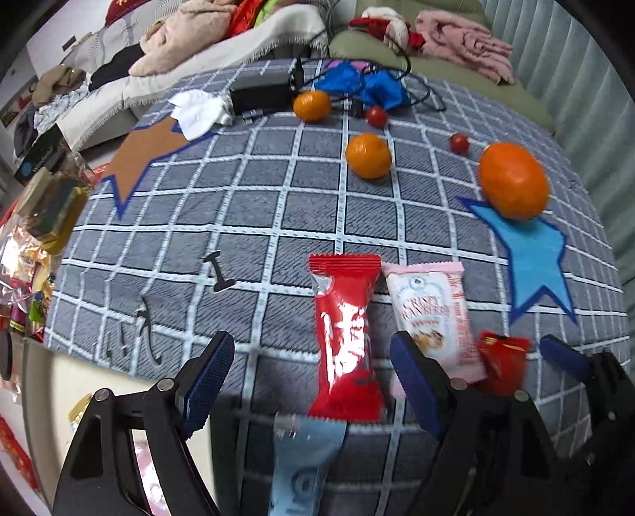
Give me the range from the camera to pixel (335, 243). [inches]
6.1 inches
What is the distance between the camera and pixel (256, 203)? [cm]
16.9 centimeters
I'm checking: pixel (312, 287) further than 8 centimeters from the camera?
yep
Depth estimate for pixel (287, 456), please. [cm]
9.6 centimeters
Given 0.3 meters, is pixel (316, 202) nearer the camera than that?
yep
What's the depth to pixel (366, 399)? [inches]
4.1 inches
